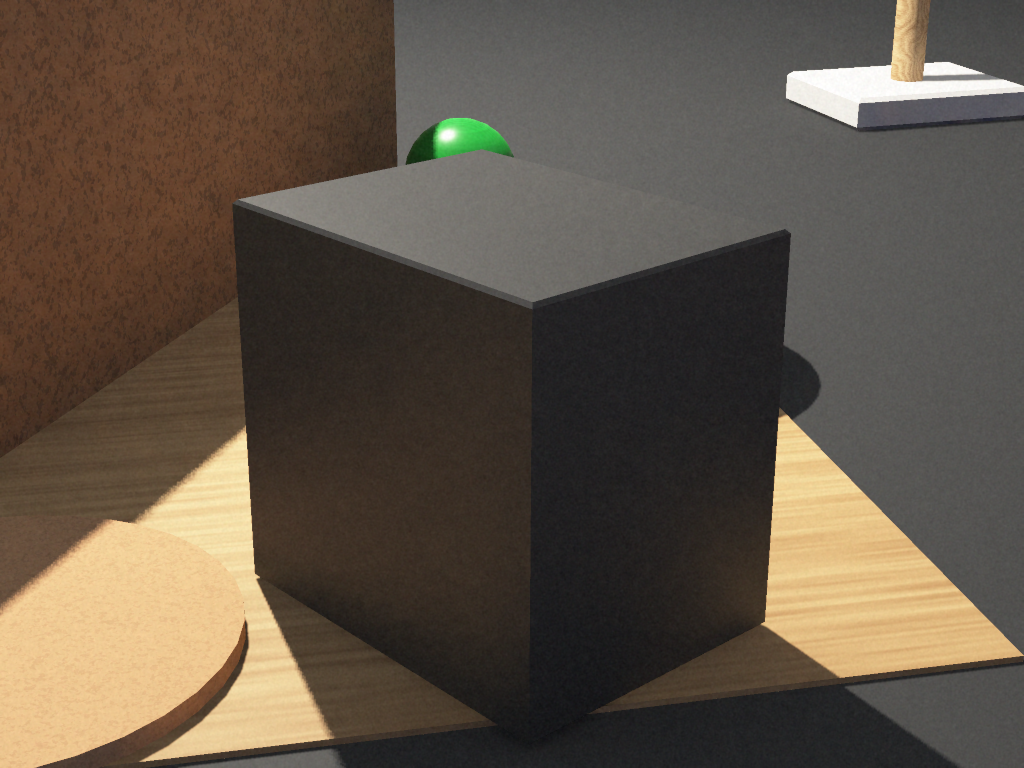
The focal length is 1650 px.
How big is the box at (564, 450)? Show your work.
Physical span ≈ 10.4 cm
Edges: (246, 429), (775, 464)
Span in the image = √((775 - 246)² + (464 - 429)²) = 530 px
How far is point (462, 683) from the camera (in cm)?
29.5
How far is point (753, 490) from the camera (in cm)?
30.9
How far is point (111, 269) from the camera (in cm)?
43.9
